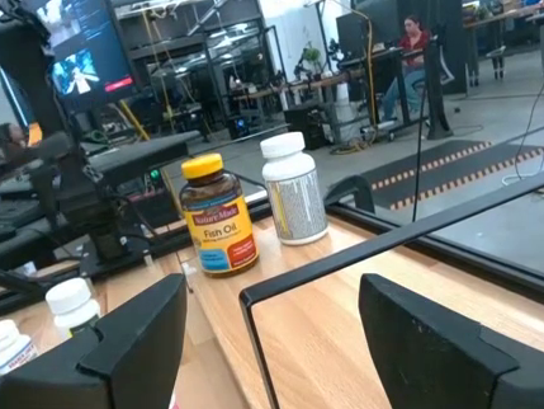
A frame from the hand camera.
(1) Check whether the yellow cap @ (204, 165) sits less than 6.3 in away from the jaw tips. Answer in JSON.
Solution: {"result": false}
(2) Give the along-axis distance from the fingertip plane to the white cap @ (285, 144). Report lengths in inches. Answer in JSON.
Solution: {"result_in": 15.8}
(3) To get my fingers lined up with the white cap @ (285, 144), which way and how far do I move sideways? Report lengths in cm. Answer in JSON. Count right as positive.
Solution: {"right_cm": 4.4}
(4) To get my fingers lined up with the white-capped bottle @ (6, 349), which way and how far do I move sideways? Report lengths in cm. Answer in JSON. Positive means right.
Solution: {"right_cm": -17.3}
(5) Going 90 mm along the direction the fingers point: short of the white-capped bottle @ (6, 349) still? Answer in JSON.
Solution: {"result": true}
